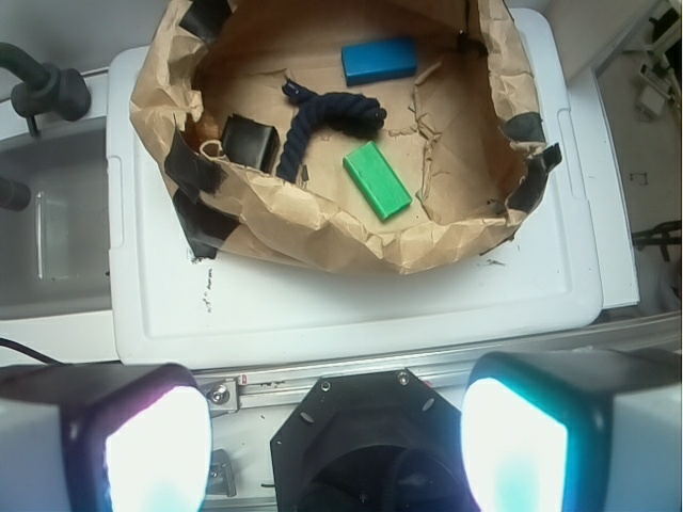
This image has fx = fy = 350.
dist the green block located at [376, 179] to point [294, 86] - 4.1 inches
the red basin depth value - Not in this picture
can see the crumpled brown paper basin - Yes
